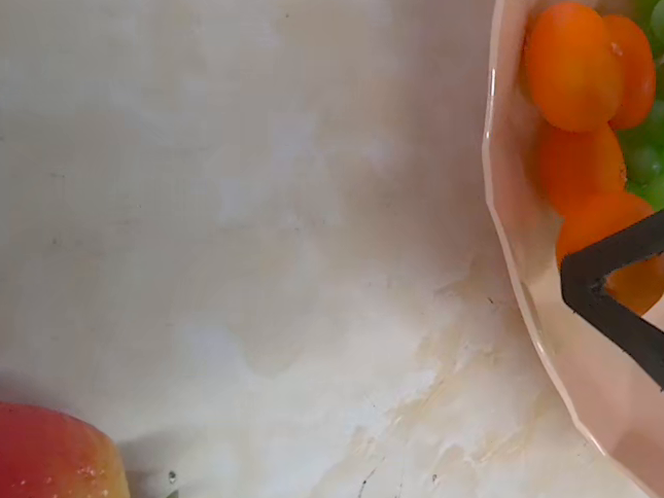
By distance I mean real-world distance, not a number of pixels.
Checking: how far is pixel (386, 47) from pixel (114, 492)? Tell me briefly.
Roughly 7 inches.
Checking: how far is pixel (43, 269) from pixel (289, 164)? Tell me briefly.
Roughly 3 inches.
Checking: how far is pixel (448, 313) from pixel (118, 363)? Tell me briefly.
Roughly 4 inches.
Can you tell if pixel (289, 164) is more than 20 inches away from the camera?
No.
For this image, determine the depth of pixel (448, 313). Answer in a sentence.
Pixel (448, 313) sits about 10 inches away.
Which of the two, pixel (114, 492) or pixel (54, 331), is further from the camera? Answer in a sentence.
I'd go with pixel (54, 331).
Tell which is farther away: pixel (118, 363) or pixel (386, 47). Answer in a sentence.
The more distant is pixel (386, 47).
